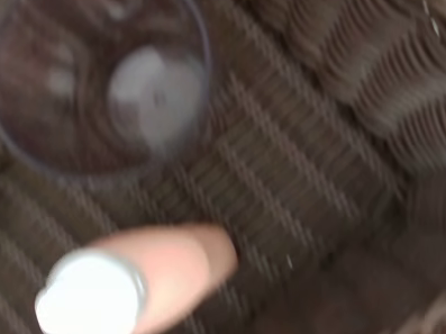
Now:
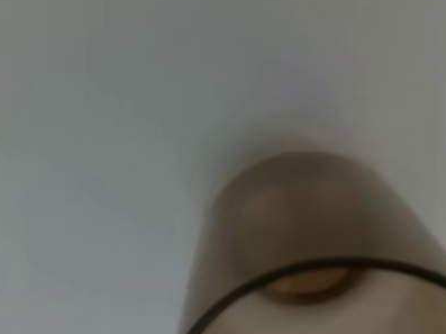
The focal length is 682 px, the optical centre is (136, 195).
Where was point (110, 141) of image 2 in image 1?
out of view
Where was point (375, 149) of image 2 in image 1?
out of view
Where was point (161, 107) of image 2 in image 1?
out of view
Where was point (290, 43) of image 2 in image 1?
out of view
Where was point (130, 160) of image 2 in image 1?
out of view
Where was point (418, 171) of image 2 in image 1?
out of view
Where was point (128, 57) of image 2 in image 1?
out of view
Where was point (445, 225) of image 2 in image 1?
out of view
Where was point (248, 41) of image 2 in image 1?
out of view
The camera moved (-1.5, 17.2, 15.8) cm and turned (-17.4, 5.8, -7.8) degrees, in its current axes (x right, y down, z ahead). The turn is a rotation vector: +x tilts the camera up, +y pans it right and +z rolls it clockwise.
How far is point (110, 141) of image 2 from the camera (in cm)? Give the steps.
In image 1: out of view, so can't triangulate
Depth ≈ 22.2 cm
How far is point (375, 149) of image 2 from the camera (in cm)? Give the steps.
In image 1: out of view, so can't triangulate
Depth ≈ 21.1 cm
